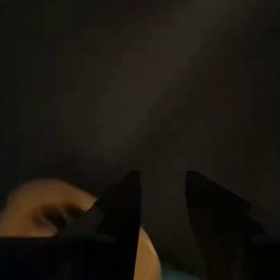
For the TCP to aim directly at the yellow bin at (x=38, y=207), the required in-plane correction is 79 mm left and 53 mm down.
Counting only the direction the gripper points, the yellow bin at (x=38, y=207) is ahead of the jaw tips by 58 mm.
